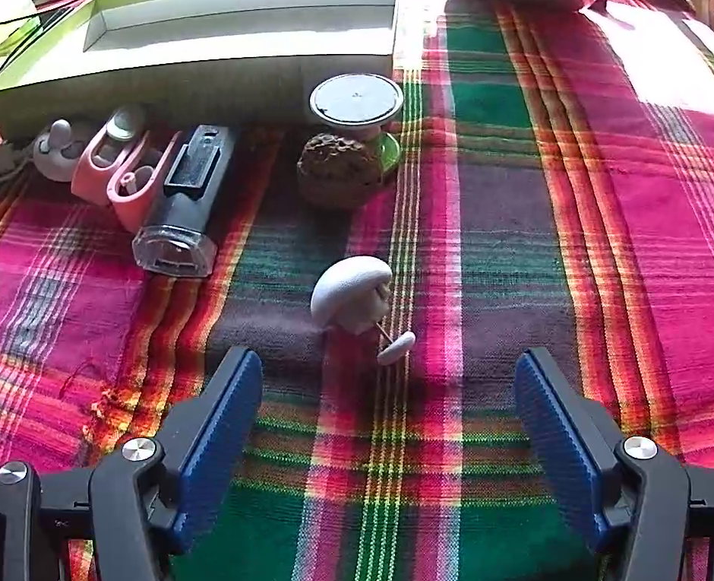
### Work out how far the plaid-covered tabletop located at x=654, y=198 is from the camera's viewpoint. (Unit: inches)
around 6.5 inches

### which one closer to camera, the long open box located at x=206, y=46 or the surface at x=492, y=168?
the surface at x=492, y=168

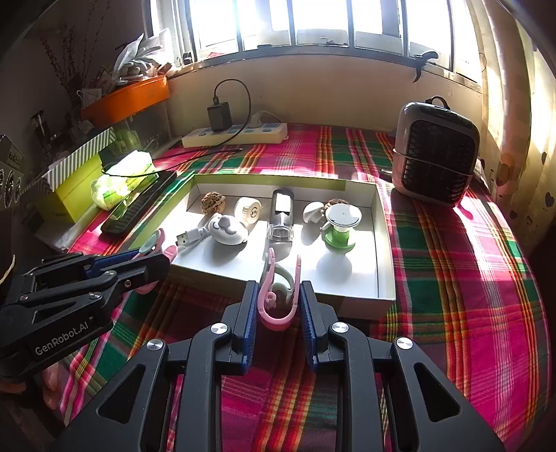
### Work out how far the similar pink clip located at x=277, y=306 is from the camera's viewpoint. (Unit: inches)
around 4.3 inches

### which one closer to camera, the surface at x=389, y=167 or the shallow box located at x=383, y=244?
the shallow box located at x=383, y=244

